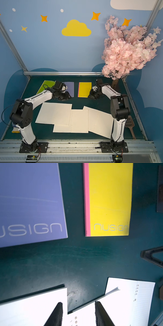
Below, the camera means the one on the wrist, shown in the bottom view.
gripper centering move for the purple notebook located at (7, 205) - Left by 9.4 cm, up by 8.2 cm.
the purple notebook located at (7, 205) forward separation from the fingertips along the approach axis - 6.8 cm.
